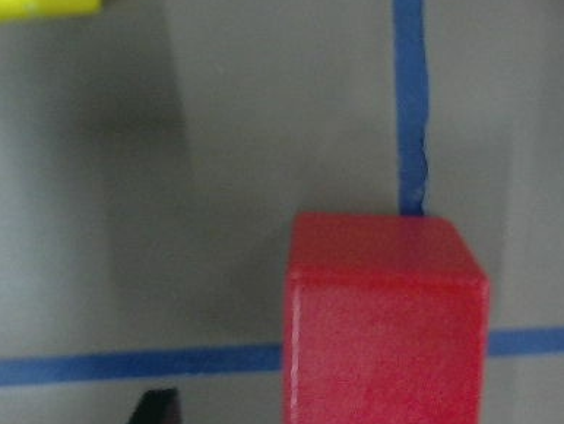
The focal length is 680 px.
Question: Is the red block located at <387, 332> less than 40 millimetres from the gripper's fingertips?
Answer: yes

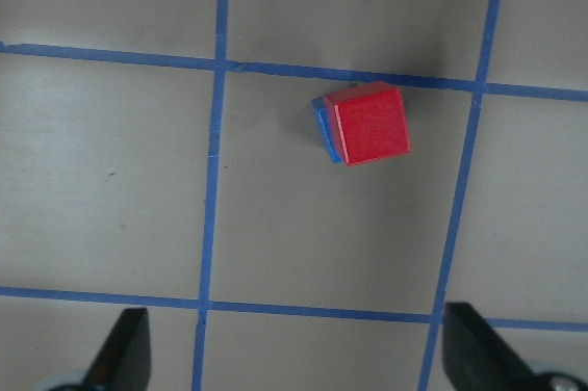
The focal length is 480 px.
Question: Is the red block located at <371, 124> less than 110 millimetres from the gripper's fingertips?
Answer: no

